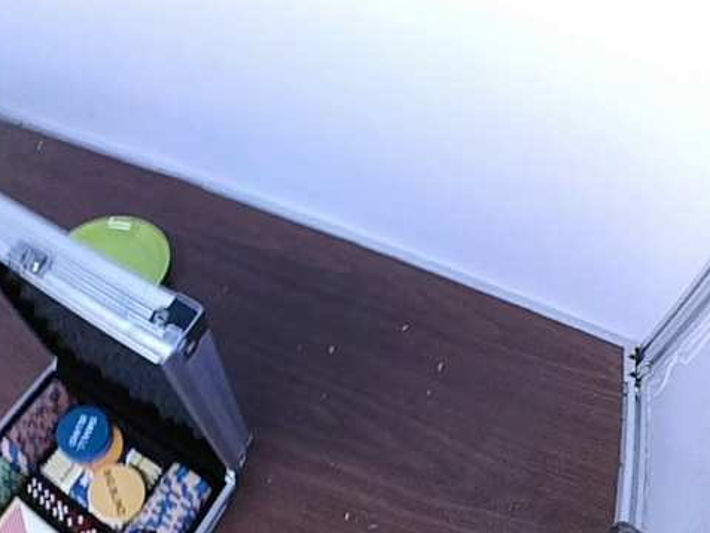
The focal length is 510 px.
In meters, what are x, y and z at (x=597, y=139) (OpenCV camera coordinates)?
(0.242, -0.130, 0.456)

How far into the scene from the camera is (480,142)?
0.510 metres

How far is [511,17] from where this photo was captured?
0.416 metres

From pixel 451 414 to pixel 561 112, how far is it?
31.6 centimetres

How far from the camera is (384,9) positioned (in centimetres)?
45.5

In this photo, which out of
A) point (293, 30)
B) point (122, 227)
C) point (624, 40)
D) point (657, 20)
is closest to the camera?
point (657, 20)

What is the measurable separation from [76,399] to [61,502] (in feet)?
0.297

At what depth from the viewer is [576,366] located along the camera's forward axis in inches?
20.82

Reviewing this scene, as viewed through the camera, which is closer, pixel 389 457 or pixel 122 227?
pixel 389 457

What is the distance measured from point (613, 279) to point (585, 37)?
288 millimetres

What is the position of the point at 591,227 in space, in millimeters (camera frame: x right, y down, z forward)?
(263, -46, 520)

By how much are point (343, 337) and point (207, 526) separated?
24.0 cm

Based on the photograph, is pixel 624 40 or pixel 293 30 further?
pixel 293 30

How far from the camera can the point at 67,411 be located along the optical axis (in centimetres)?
37.1

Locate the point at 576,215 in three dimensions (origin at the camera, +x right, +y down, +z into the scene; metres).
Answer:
(0.243, -0.059, 0.518)

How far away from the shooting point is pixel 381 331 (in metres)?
0.528

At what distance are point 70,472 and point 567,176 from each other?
54.6cm

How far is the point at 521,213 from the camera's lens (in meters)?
0.544

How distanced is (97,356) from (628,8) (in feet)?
1.671

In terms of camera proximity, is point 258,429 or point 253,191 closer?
point 258,429

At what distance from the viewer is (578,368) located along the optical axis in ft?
1.728

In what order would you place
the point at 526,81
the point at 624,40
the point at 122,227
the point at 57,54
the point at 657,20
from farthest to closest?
the point at 57,54 > the point at 122,227 > the point at 526,81 > the point at 624,40 > the point at 657,20

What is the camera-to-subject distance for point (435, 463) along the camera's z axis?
0.428 metres
